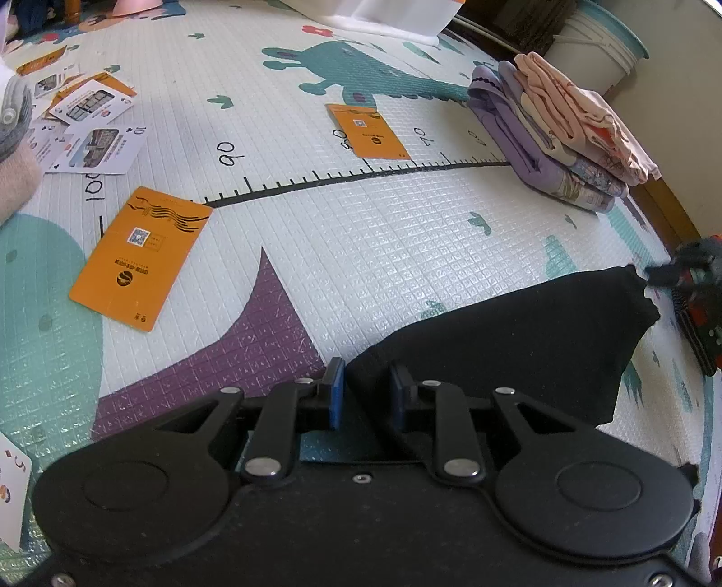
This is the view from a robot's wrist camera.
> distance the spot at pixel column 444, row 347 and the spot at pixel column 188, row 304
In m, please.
Estimated: 0.141 metres.
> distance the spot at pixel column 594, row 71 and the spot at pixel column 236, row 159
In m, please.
Estimated: 1.320 metres.
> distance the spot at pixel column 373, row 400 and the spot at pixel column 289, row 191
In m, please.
Estimated: 0.146 metres.
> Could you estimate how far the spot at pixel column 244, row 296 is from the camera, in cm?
Approximately 16.8 centimetres.
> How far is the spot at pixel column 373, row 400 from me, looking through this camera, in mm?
It's roughly 152 millimetres from the lens.
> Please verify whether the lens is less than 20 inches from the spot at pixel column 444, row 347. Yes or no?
yes
